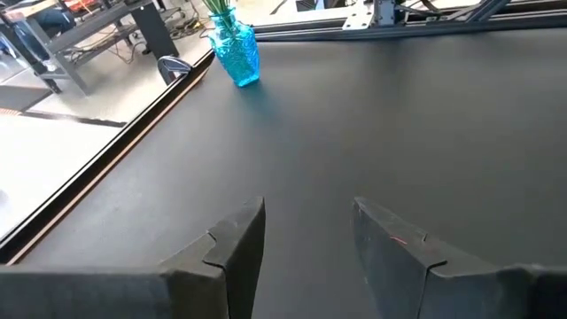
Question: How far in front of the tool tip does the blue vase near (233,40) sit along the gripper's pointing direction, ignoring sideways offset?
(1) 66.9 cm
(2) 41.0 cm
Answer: 2

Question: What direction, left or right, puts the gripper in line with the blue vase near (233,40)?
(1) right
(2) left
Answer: 2

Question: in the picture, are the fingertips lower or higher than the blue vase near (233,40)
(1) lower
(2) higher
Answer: 1

